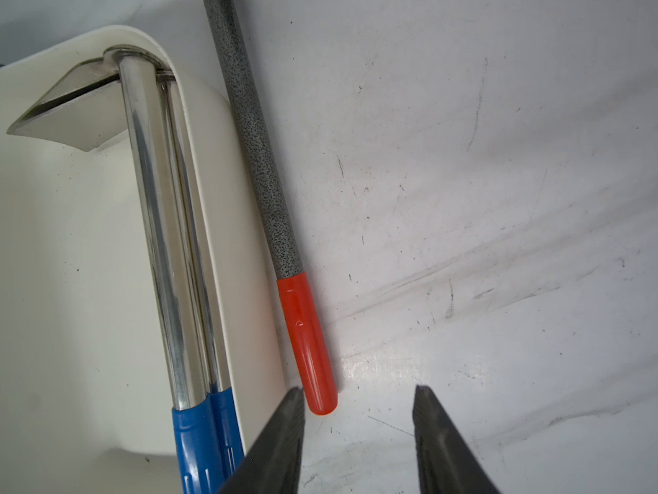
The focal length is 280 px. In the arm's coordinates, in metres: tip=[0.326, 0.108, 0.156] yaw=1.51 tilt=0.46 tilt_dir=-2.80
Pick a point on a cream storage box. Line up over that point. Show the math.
Cream storage box: pixel (228, 235)
Spot straight below the gripper: (393, 300)
Offset right in the picture: about -0.108 m
Offset up in the picture: about 0.050 m
Picture right, in the arm's axes = (cos(yaw), sin(yaw)) = (cos(1.51), sin(1.51)) = (0.061, 0.998)
Picture up, in the arm's axes = (-sin(yaw), cos(yaw)) = (-0.998, 0.061)
Move = offset right * picture right + offset up * picture up = -0.108 * (0.061, 0.998) + 0.050 * (-0.998, 0.061) = (-0.056, -0.105) m
Goal = tip + move = (0.326, 0.108) + (-0.056, -0.105) = (0.270, 0.003) m
Distance to move = sqrt((-0.056)^2 + (-0.105)^2) = 0.119 m
Lined up before moving (within 0.02 m)? 0.119 >= 0.02, so no
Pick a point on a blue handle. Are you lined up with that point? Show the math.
Blue handle: pixel (197, 444)
Spot straight below the gripper: (393, 300)
Offset right in the picture: about -0.136 m
Offset up in the picture: about -0.091 m
Picture right, in the arm's axes = (cos(yaw), sin(yaw)) = (cos(1.51), sin(1.51)) = (0.061, 0.998)
Picture up, in the arm's axes = (-sin(yaw), cos(yaw)) = (-0.998, 0.061)
Move = offset right * picture right + offset up * picture up = -0.136 * (0.061, 0.998) + (-0.091) * (-0.998, 0.061) = (0.083, -0.141) m
Goal = tip + move = (0.326, 0.108) + (0.083, -0.141) = (0.409, -0.033) m
Distance to move = sqrt(0.083^2 + (-0.141)^2) = 0.164 m
Lined up (within 0.02 m)? 0.164 >= 0.02, so no
